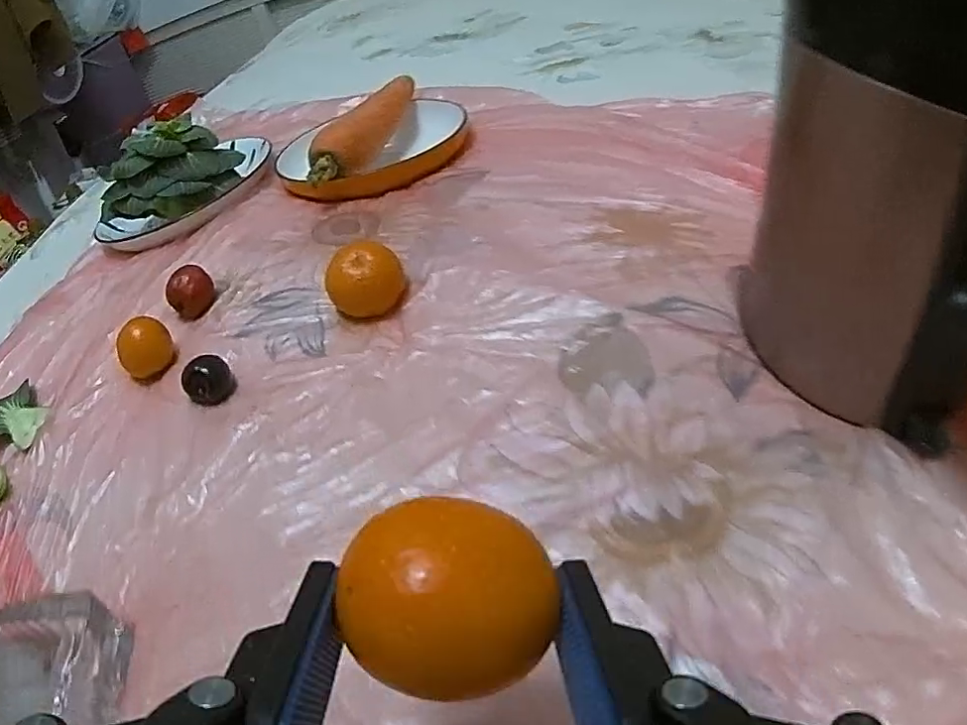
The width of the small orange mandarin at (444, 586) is 0.040m.
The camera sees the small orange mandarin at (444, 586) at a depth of 0.098m.
